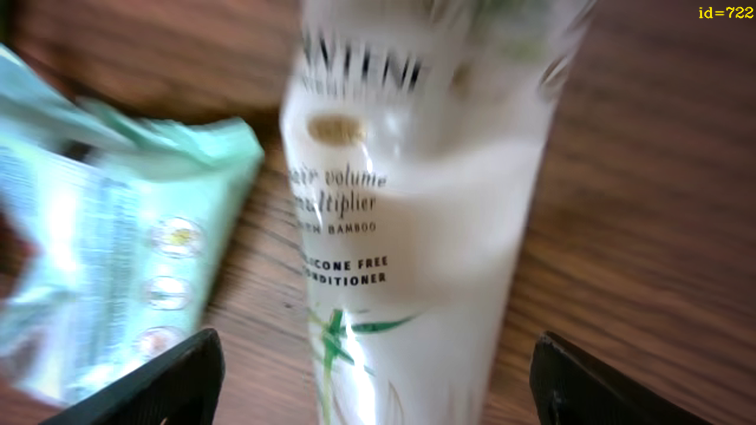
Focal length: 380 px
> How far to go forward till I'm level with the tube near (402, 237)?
about 0.027 m
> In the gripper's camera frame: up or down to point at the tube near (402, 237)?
up
